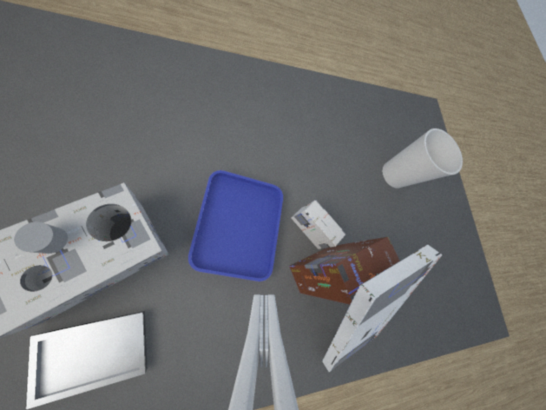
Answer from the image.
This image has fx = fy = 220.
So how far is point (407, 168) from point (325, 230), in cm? ~22 centimetres.
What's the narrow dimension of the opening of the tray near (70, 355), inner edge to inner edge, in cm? ~5 centimetres.
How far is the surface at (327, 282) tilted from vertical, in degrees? ~0°.
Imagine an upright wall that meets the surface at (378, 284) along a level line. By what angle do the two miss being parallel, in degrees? ~52°.
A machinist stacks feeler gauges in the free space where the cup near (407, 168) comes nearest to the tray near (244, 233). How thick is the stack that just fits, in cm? ~24 centimetres.
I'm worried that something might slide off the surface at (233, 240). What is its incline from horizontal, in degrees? ~0°.
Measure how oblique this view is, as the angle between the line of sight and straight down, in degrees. ~25°.
